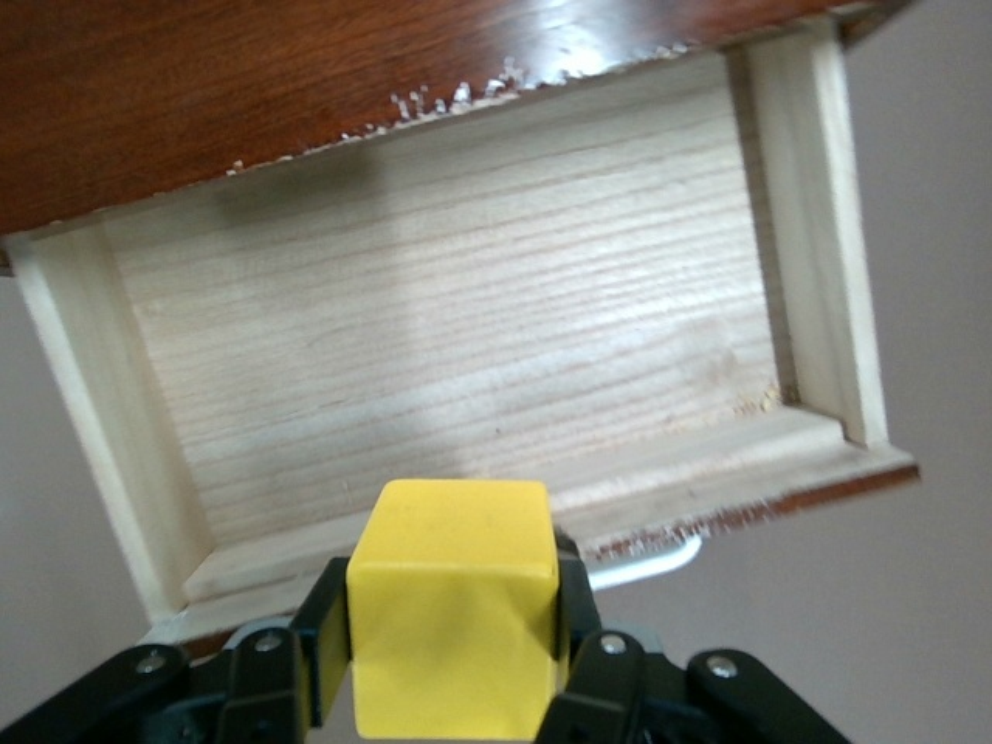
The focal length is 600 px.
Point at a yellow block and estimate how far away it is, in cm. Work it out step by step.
Location: (453, 569)
Edges: (349, 609), (555, 609)
Span in the image = 555 − 349 = 206 px
Physical span ≈ 4.7 cm
Distance = focal length × physical span ÷ span in the image = 600 × 4.7 ÷ 206 = 13.7 cm
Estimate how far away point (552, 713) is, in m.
0.090
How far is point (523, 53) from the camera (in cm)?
18.5
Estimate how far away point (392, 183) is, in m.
0.271
